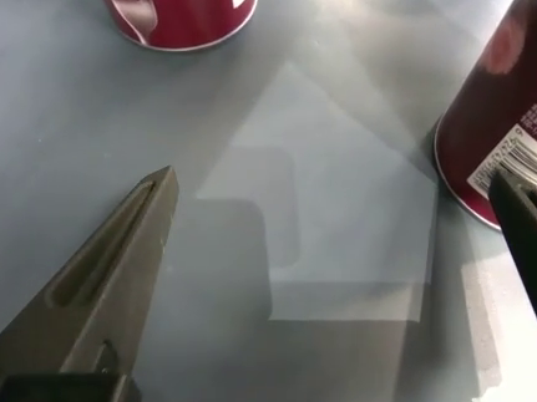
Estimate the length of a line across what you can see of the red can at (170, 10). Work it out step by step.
Actual size ≈ 5.6 cm
Endpoints: (110, 10), (253, 10)
Size in the image = 253 − 110 = 143 px
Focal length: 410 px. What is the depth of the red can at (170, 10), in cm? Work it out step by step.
Depth = focal length × actual size ÷ size in the image = 410 × 5.6 ÷ 143 = 16.1 cm
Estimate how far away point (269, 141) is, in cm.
15.2
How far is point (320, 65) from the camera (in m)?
0.168
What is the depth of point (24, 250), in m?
0.134
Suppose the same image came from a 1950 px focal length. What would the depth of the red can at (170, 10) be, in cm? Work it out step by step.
Depth = focal length × actual size ÷ size in the image = 1950 × 5.6 ÷ 143 = 76.4 cm
